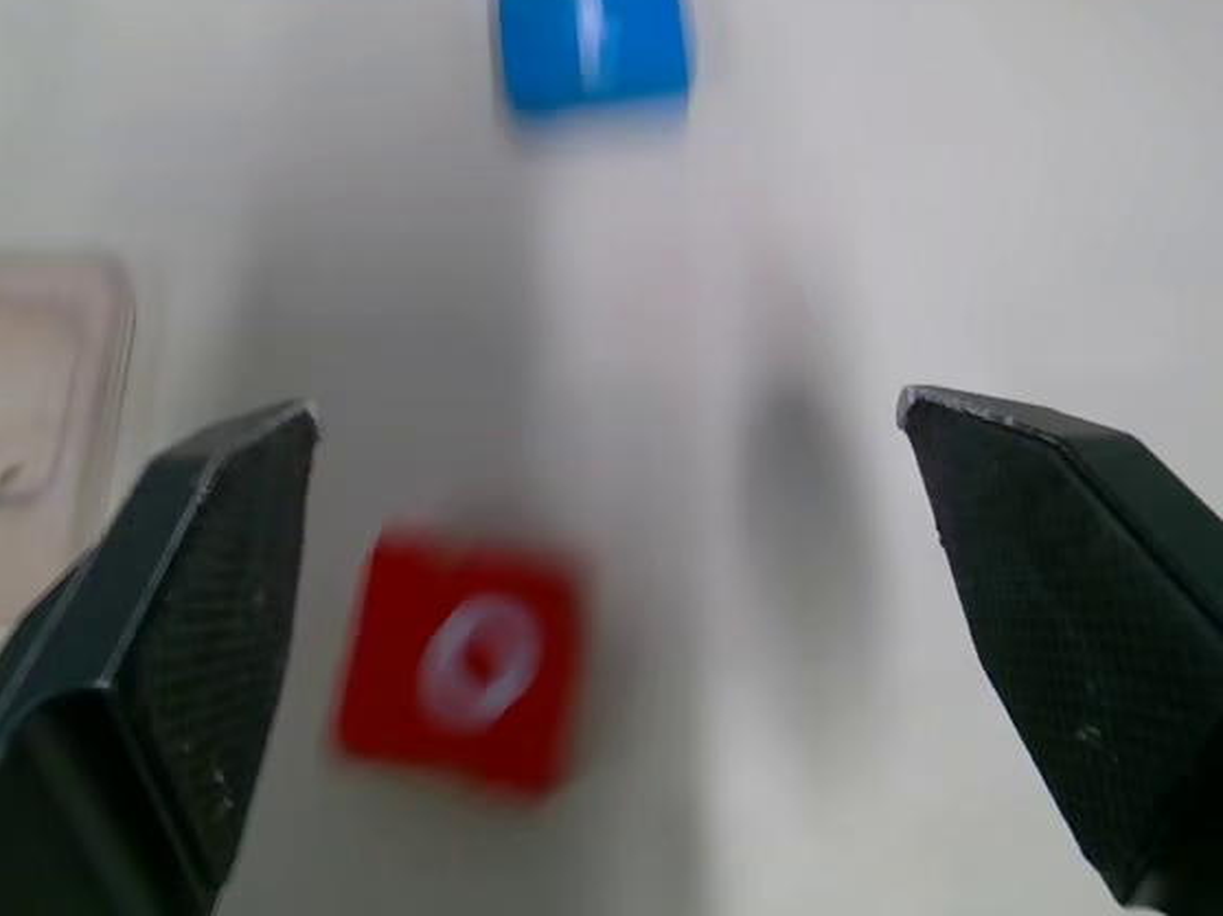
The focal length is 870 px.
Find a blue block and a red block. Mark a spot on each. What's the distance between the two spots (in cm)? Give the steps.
Blue block: at (592, 7), depth ≈ 14.5 cm
Red block: at (470, 630), depth ≈ 11.8 cm
Offset across the image ≈ 9.9 cm
Depth offset = 14.5 - 11.8 = 2.7 cm
Distance = sqrt(offset across the image^2 + depth offset^2) = sqrt(9.9^2 + 2.7^2) = 10.3 cm
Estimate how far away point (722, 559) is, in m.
0.121
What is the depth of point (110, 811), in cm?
6.1
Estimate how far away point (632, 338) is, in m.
0.136
